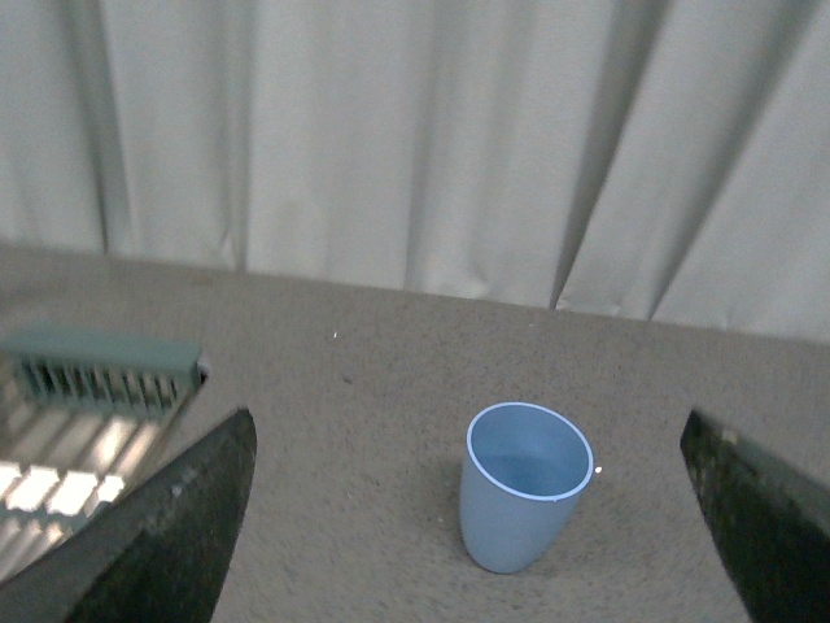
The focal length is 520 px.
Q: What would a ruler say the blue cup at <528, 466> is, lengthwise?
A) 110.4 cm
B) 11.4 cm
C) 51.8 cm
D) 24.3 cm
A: B
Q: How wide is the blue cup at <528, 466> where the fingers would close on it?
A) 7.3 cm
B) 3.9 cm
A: A
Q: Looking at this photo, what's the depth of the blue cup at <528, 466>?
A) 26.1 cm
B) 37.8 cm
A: B
